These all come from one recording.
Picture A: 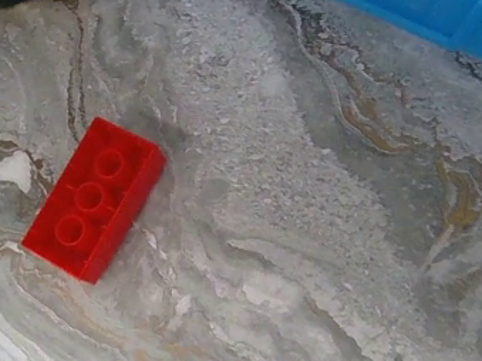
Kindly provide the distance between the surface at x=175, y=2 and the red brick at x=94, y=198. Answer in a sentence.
It comes to 108 mm.
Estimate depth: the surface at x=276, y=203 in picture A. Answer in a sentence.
Its depth is about 241 mm.
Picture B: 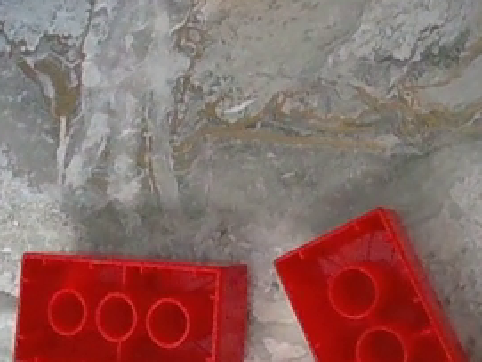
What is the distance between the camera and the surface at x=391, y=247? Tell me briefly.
Approximately 176 mm.
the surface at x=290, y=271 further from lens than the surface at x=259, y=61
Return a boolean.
False
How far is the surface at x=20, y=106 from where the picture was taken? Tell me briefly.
Approximately 244 mm.
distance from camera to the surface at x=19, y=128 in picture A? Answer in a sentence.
I'd estimate 264 mm.
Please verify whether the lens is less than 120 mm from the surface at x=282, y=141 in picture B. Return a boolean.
False
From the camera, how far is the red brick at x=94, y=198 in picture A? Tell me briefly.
About 230 mm.
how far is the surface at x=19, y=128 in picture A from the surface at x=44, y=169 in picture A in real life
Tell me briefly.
27 mm
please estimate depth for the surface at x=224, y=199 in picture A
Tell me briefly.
243 mm.
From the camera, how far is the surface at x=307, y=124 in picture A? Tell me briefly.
250 mm, roughly.
